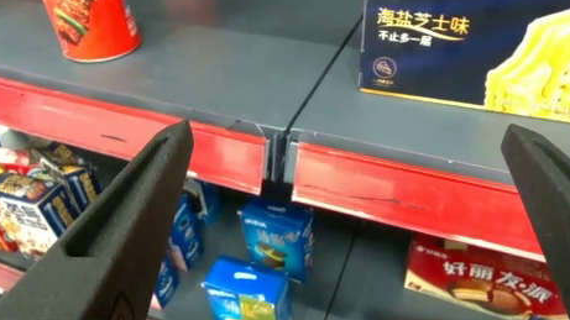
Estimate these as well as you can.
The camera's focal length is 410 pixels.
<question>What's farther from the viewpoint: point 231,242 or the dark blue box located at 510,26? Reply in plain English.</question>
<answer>Point 231,242 is further.</answer>
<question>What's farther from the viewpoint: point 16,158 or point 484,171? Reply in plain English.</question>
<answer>Point 16,158 is further.</answer>
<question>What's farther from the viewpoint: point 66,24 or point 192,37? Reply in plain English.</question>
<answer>Point 192,37 is further.</answer>
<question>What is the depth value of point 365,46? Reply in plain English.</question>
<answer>289 mm.</answer>
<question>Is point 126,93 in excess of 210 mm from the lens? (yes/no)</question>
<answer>Yes.</answer>
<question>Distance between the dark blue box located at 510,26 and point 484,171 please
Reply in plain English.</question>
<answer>My estimate is 95 mm.</answer>
